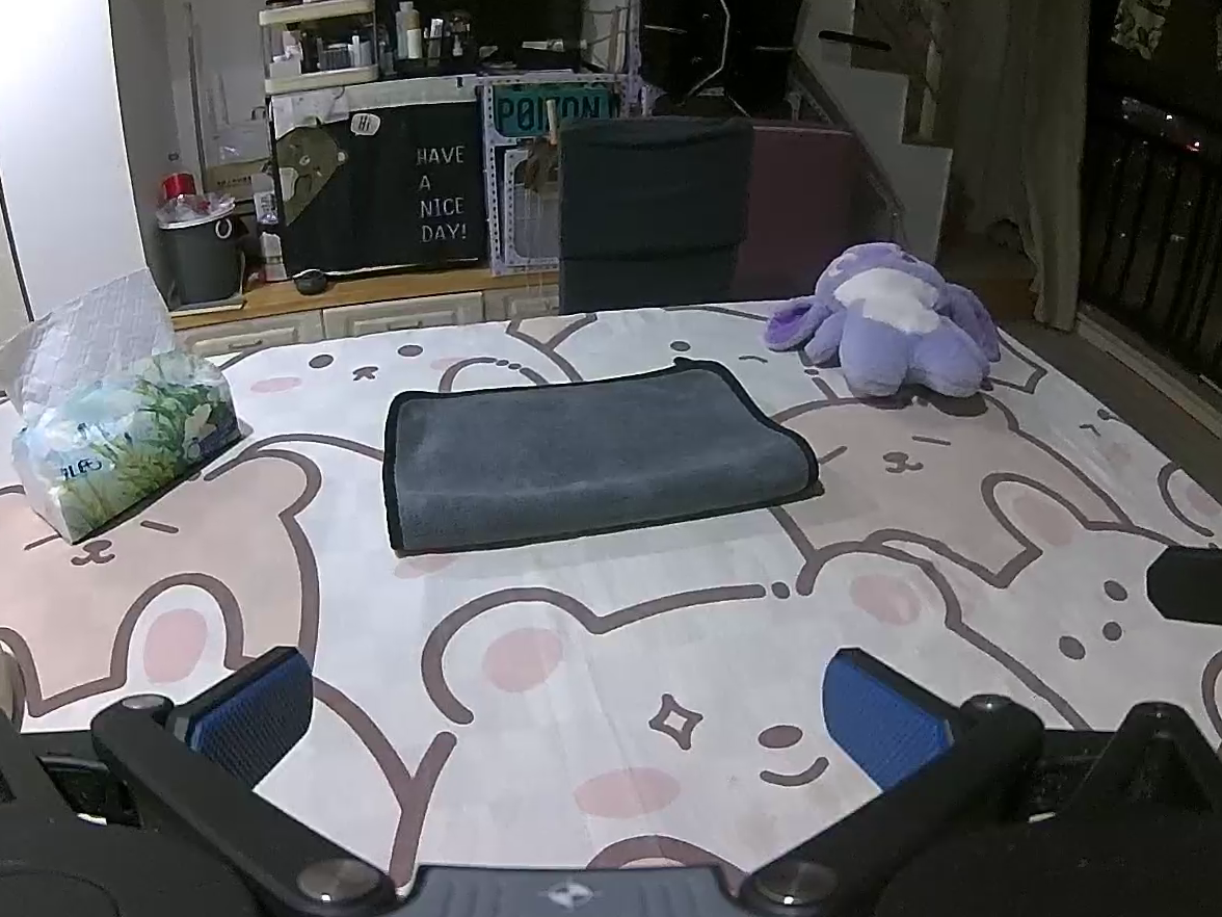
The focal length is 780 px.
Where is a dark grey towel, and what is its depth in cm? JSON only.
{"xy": [670, 444], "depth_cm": 58.3}
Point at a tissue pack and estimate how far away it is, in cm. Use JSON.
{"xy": [122, 412], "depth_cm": 50.3}
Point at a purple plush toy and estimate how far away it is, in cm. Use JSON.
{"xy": [883, 309], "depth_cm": 67.0}
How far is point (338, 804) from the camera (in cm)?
34.2
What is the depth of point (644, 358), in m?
0.724
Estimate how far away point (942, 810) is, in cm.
6.9
